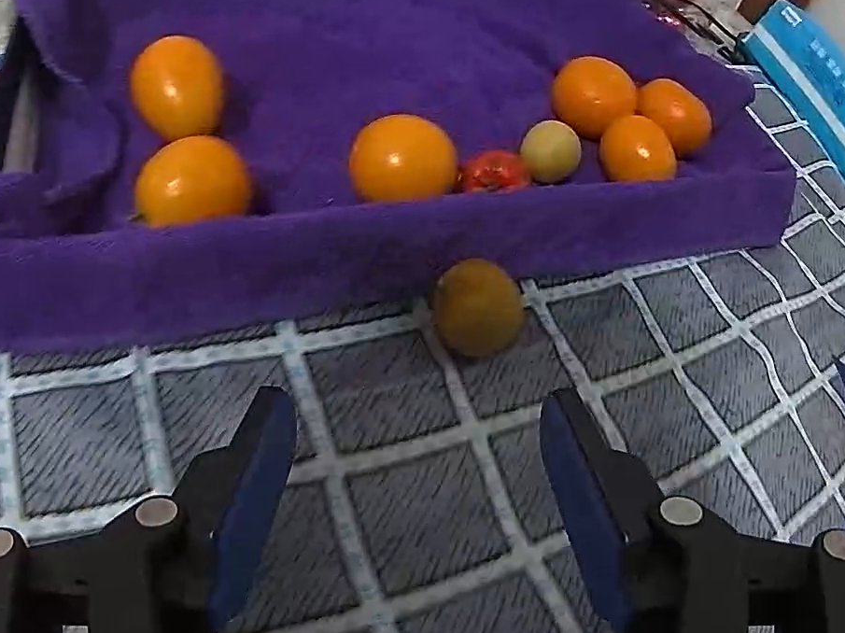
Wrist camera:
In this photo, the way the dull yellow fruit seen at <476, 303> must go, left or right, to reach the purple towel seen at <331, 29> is left.
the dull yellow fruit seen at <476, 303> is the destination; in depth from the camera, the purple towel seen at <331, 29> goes closer
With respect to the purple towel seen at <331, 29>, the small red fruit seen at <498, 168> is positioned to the right in the frame.
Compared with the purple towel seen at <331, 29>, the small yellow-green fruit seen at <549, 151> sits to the right in the photo.
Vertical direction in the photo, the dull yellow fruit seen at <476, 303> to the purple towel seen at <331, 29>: up.
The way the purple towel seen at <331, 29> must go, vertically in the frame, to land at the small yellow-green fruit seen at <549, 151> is down.
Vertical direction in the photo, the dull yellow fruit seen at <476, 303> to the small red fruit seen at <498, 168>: up.
